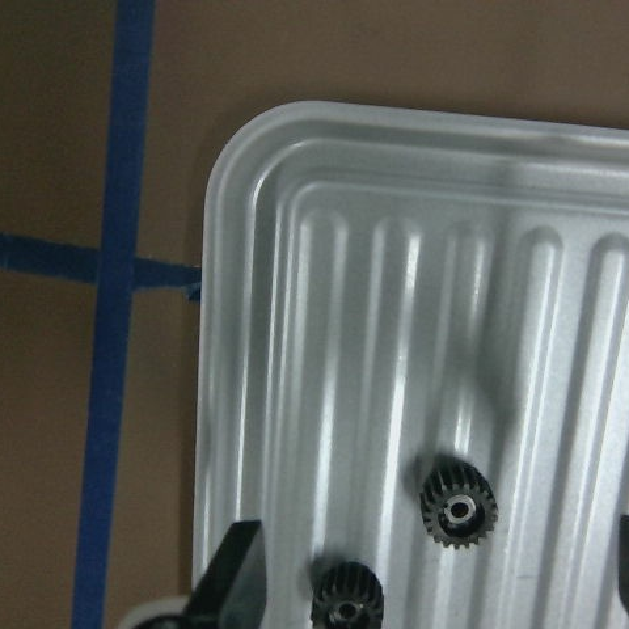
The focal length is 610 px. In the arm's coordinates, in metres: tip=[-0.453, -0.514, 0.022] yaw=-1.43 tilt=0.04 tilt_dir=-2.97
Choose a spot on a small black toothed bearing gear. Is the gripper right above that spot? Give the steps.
Small black toothed bearing gear: at (459, 507)
Spot straight below the gripper: (436, 519)
Offset right in the image ≈ 0.006 m
Offset up in the image ≈ 0.000 m
Image right, in the arm's axes = (cos(yaw), sin(yaw)) = (cos(-1.43), sin(-1.43)) = (0.140, -0.990)
Image up, in the arm's axes = (-sin(yaw), cos(yaw)) = (0.990, 0.140)
Move = offset right × image right + offset up × image up = 0.006 × (0.140, -0.990) + 0.000 × (0.990, 0.140) = (0.001, -0.006) m
New position = tip + move = (-0.453, -0.514) + (0.001, -0.006) = (-0.452, -0.520) m
Length of the move = √(0.001² + (-0.006)²) = 0.006 m
Lined up (within 0.02 m)? 0.006 < 0.02, so yes
